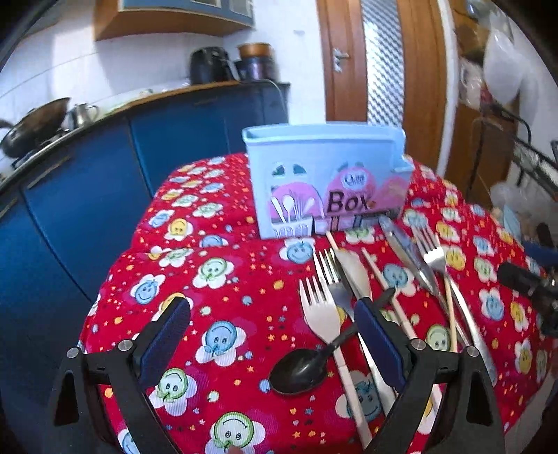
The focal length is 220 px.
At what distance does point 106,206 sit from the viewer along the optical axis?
1.585ft

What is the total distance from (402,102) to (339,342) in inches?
61.62

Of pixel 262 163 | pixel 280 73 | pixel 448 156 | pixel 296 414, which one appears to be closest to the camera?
pixel 296 414

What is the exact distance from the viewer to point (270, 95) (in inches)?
44.72

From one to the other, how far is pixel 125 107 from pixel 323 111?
1314 millimetres

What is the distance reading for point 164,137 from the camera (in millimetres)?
610

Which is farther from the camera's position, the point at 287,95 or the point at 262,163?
the point at 287,95

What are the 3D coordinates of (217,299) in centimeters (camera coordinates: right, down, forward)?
(-4.8, 5.2, 17.6)

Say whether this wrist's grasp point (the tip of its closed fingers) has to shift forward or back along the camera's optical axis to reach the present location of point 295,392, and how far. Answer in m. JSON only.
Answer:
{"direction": "back", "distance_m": 0.025}

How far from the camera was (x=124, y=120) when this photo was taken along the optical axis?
452 mm

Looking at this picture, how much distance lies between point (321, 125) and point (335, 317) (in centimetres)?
19.9

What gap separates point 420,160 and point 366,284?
1560 millimetres

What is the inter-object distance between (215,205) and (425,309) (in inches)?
11.26

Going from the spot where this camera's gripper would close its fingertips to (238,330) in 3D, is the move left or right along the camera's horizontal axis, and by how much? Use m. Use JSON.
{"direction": "left", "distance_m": 0.027}

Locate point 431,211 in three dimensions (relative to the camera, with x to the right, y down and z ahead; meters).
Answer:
(0.225, -0.040, 0.246)

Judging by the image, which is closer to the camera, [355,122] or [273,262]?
[273,262]

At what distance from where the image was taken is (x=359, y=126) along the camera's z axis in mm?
220

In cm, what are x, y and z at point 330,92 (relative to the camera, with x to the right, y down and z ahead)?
(38.8, -102.0, 121.1)

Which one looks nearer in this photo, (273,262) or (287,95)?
(273,262)

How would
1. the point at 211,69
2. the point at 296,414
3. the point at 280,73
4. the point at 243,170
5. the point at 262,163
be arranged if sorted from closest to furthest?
the point at 296,414
the point at 262,163
the point at 243,170
the point at 211,69
the point at 280,73

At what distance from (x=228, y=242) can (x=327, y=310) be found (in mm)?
150

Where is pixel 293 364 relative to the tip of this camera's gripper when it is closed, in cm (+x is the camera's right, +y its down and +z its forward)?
(1.3, 4.5, -1.0)

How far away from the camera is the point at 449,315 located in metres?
0.13

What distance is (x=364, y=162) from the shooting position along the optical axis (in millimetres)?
186

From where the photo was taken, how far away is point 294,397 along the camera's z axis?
109mm

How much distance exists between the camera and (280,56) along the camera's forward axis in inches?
45.22

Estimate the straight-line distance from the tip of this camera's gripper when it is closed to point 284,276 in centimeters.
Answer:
6.1
